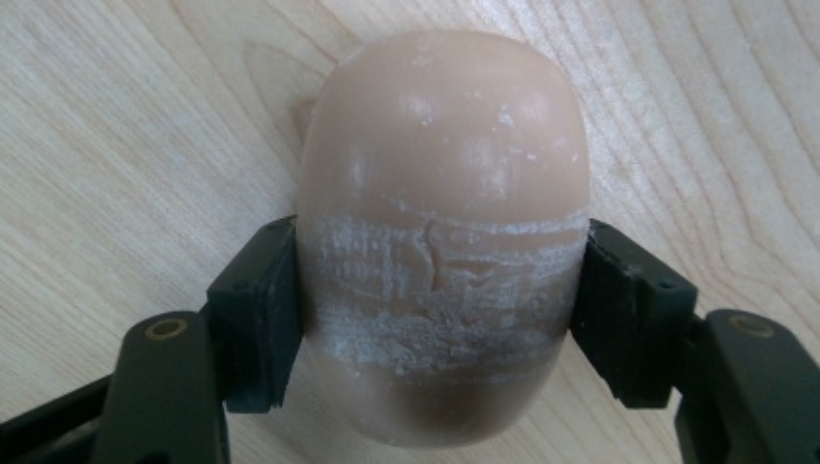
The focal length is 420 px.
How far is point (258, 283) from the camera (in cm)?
6.6
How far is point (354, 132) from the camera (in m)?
0.064
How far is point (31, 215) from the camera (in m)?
0.098
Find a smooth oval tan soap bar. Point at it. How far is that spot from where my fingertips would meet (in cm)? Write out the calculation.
Where the fingertips would meet: at (442, 256), depth ≈ 11.2 cm
Smooth oval tan soap bar: at (441, 202), depth ≈ 6.4 cm
Ahead = object depth - fingertip depth = 6.4 - 11.2 = -4.8 cm
Right of the fingertips ≈ -0.4 cm
Down from the fingertips ≈ -1.1 cm
Total distance = √(ahead² + right² + down²) = √((-4.8)² + (-0.4)² + (-1.1)²) = 4.9 cm
